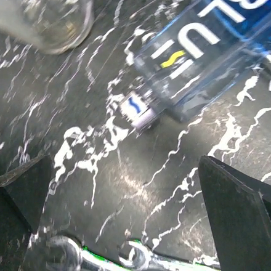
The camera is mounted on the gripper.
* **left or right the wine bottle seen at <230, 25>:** right
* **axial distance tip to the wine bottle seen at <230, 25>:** 10.2 cm
